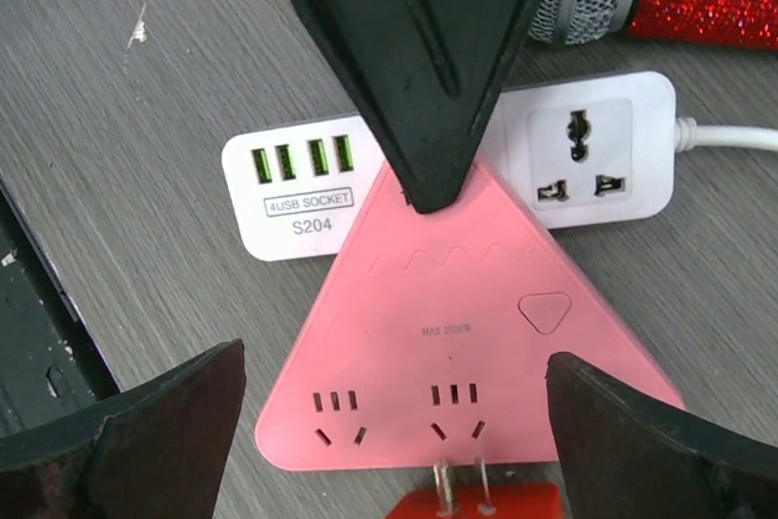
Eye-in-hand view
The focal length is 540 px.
- After a horizontal flip of the picture, which one should I tell a viewer is the leftmost, the pink socket block near (457, 296) or the white power strip near (577, 141)?
- The white power strip.
- If the camera image were flipped horizontally, on which side of the pink socket block near (457, 296) would the white power strip near (577, 141) appear, left or right?
- Left.
- If fog creeps into the image from the bottom edge, which of the pink socket block near (457, 296) or the white power strip near (577, 141) is swallowed first?
- The pink socket block.
